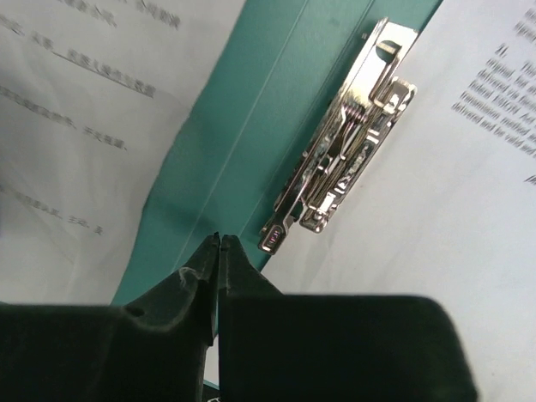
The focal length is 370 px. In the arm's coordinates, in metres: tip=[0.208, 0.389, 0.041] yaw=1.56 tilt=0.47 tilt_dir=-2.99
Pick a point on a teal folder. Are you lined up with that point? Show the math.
Teal folder: pixel (294, 45)
Going straight down, the gripper lands at: (223, 222)
Gap right in the image ~ 0.027 m
Gap up in the image ~ 0.073 m
Image right, in the arm's axes = (cos(yaw), sin(yaw)) = (cos(1.56), sin(1.56)) = (0.011, 1.000)
Image up, in the arm's axes = (-sin(yaw), cos(yaw)) = (-1.000, 0.011)
Move = gap right * image right + gap up * image up = 0.027 * (0.011, 1.000) + 0.073 * (-1.000, 0.011) = (-0.073, 0.028) m
Goal = tip + move = (0.208, 0.389) + (-0.073, 0.028) = (0.135, 0.417) m
Distance to move = sqrt((-0.073)**2 + 0.028**2) = 0.078 m
Lined up (within 0.02 m)? 0.078 >= 0.02, so no
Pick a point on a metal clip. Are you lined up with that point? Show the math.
Metal clip: pixel (372, 99)
Going straight down, the gripper lands at: (223, 222)
Gap right in the image ~ 0.056 m
Gap up in the image ~ 0.056 m
Image right, in the arm's axes = (cos(yaw), sin(yaw)) = (cos(1.56), sin(1.56)) = (0.011, 1.000)
Image up, in the arm's axes = (-sin(yaw), cos(yaw)) = (-1.000, 0.011)
Move = gap right * image right + gap up * image up = 0.056 * (0.011, 1.000) + 0.056 * (-1.000, 0.011) = (-0.055, 0.057) m
Goal = tip + move = (0.208, 0.389) + (-0.055, 0.057) = (0.153, 0.446) m
Distance to move = sqrt((-0.055)**2 + 0.057**2) = 0.079 m
Lined up (within 0.02 m)? 0.079 >= 0.02, so no
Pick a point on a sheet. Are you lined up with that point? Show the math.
Sheet: pixel (39, 83)
Going straight down, the gripper lands at: (223, 222)
Gap right in the image ~ -0.071 m
Gap up in the image ~ 0.059 m
Image right, in the arm's axes = (cos(yaw), sin(yaw)) = (cos(1.56), sin(1.56)) = (0.011, 1.000)
Image up, in the arm's axes = (-sin(yaw), cos(yaw)) = (-1.000, 0.011)
Move = gap right * image right + gap up * image up = -0.071 * (0.011, 1.000) + 0.059 * (-1.000, 0.011) = (-0.060, -0.070) m
Goal = tip + move = (0.208, 0.389) + (-0.060, -0.070) = (0.148, 0.319) m
Distance to move = sqrt((-0.060)**2 + (-0.070)**2) = 0.092 m
Lined up (within 0.02 m)? 0.092 >= 0.02, so no
